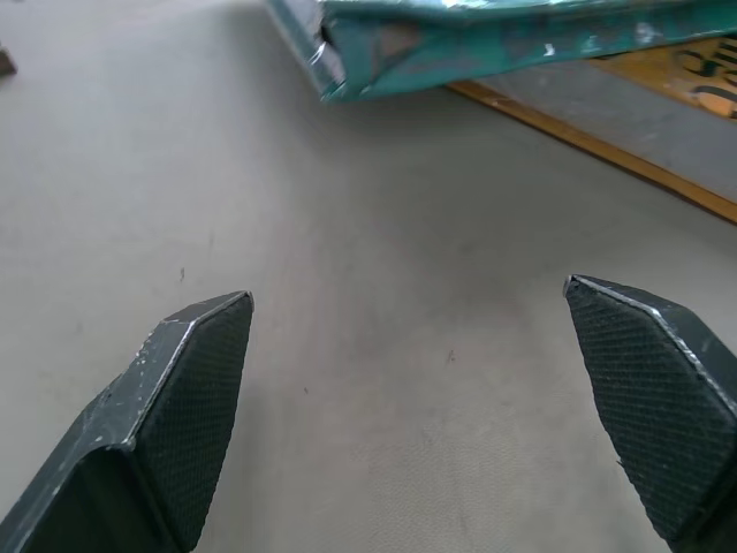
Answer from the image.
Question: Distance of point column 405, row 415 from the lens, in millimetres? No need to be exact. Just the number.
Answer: 111

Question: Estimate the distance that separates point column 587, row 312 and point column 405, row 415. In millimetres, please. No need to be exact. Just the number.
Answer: 48

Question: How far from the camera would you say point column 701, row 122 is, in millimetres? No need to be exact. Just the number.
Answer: 138

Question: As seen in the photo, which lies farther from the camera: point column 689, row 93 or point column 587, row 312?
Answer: point column 689, row 93

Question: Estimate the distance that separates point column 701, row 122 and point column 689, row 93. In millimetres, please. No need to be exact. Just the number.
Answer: 10

